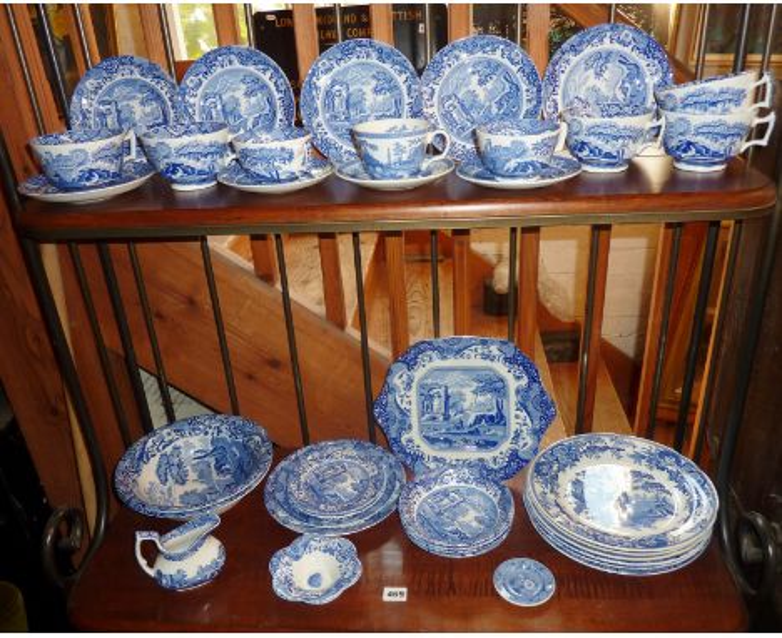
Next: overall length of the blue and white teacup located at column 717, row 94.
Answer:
0.14 metres
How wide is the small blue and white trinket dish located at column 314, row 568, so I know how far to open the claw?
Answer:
0.12 metres
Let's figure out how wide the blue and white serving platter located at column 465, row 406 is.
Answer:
0.26 metres
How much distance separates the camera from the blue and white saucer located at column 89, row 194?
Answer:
1.16 metres
